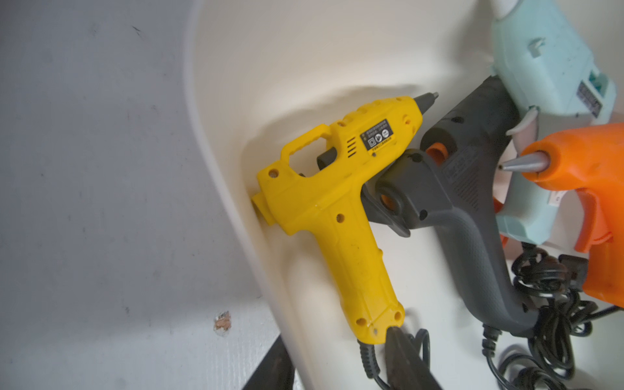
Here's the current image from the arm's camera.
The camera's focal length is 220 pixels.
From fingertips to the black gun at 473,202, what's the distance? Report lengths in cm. 11.2 cm
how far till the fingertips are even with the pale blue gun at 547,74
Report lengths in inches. 3.0 in
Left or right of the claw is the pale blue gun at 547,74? Right
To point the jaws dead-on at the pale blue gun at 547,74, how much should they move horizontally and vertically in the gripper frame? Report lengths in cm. Right 12.7 cm, up 9.2 cm
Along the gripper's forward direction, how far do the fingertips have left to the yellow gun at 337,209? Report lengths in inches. 1.2 in
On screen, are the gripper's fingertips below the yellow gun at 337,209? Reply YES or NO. YES
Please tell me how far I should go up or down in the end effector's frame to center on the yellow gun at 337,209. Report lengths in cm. Up 3.6 cm
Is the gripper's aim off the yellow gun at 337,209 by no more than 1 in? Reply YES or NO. NO
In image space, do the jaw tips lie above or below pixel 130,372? Above
